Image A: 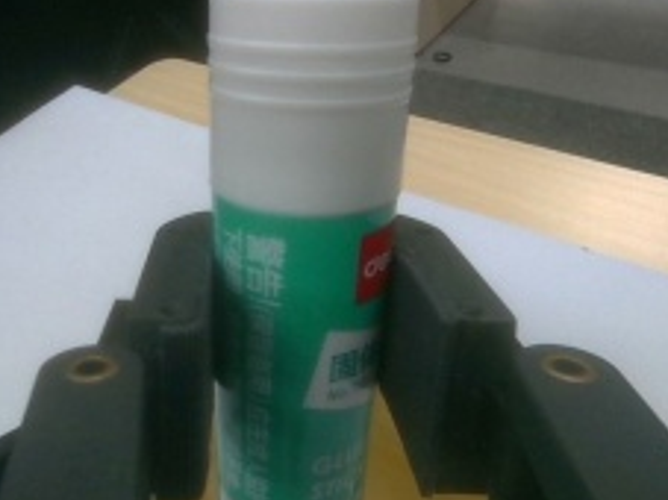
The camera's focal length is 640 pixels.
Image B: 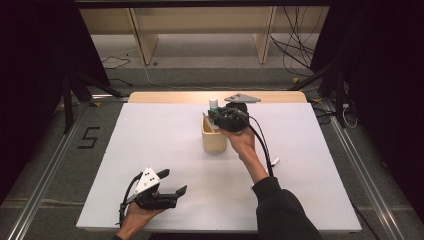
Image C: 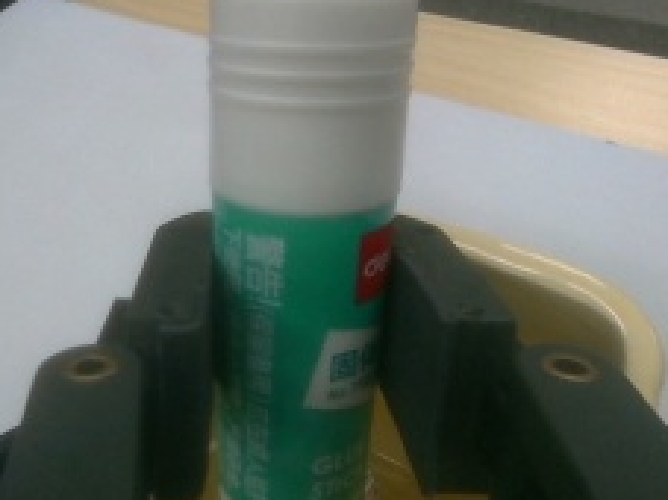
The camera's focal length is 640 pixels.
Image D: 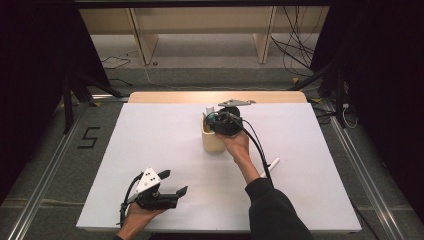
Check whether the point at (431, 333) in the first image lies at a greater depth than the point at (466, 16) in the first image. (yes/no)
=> no
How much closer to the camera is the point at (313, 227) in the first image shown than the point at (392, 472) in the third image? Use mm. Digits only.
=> 123
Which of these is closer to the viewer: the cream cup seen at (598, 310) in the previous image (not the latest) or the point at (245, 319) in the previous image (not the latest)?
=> point at (245, 319) in the previous image (not the latest)
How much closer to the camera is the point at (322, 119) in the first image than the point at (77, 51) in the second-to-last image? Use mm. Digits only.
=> 303
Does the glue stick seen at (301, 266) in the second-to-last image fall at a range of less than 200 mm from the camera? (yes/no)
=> yes
